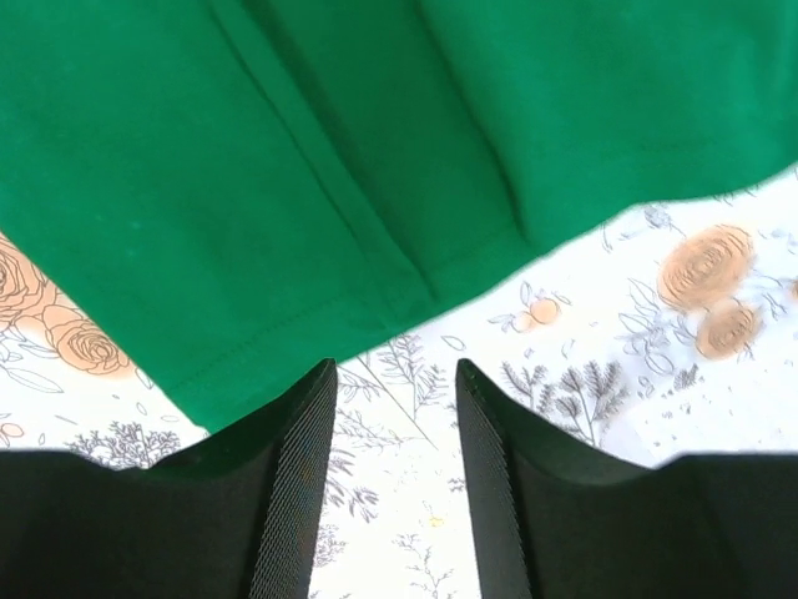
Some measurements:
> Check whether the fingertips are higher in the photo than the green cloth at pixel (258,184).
No.
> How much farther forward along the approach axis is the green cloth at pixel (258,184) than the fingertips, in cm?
5.0 cm.
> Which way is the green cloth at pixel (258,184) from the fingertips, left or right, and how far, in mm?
Left: 44 mm.
